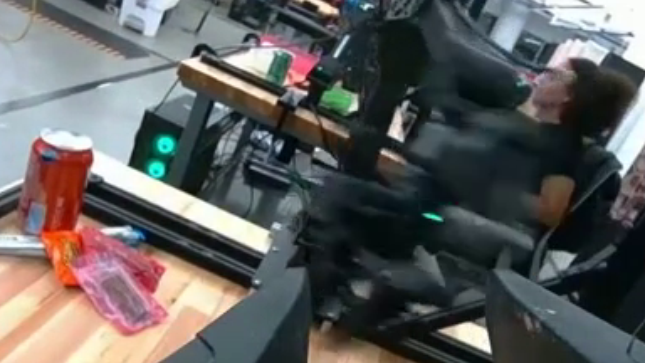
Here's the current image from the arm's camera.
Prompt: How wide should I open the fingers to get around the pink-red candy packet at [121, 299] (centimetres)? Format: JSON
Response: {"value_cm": 5.7}

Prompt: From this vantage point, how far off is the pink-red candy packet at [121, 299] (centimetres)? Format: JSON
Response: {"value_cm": 61.0}

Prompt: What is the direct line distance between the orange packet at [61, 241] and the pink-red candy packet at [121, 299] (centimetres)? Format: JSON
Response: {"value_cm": 10.4}

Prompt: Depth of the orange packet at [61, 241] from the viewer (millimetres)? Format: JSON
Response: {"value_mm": 630}

